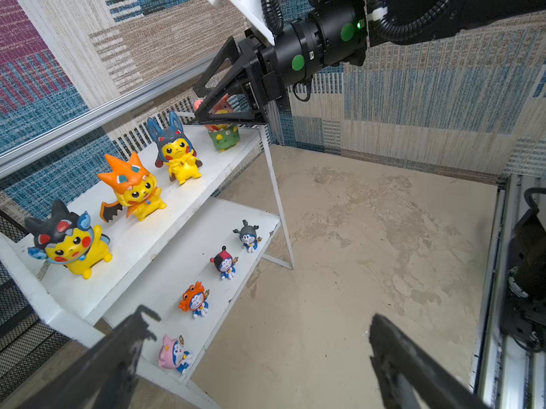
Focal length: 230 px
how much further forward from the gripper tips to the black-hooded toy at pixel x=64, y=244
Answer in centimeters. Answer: The black-hooded toy at pixel x=64, y=244 is 8.7 cm ahead.
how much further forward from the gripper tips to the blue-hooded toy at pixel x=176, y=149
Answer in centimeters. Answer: The blue-hooded toy at pixel x=176, y=149 is 19.0 cm ahead.
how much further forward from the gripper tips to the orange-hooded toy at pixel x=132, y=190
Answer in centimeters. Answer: The orange-hooded toy at pixel x=132, y=190 is 13.4 cm ahead.
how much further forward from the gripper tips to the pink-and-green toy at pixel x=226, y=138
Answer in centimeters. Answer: The pink-and-green toy at pixel x=226, y=138 is 24.5 cm ahead.
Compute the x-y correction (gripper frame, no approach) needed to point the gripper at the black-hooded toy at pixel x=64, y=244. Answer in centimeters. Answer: Go 15.2 cm to the left and 2.5 cm down.
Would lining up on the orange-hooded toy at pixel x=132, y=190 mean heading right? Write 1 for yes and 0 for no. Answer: 0
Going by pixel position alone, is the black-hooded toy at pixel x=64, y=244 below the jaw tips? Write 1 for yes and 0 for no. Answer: 0.
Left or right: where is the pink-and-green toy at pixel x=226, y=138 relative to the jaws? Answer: My answer: left.
